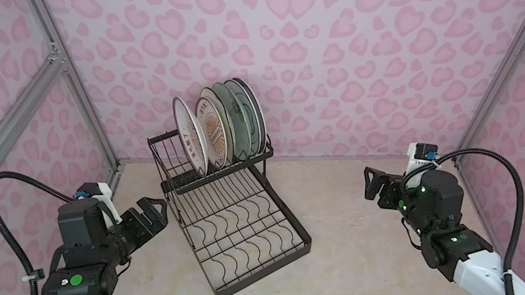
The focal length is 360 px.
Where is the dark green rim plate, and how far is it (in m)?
(263, 132), 0.856 m
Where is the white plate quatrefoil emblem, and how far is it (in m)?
(255, 146), 0.884 m
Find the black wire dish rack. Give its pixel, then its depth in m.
(249, 230), 1.035 m
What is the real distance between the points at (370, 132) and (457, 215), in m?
0.63
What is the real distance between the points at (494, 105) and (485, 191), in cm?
26.6
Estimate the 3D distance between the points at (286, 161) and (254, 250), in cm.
36.7
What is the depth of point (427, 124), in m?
1.17
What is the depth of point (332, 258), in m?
0.99
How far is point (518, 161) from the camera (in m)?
1.00
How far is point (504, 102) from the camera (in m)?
1.04
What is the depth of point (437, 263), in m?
0.59
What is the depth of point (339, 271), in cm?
97.1
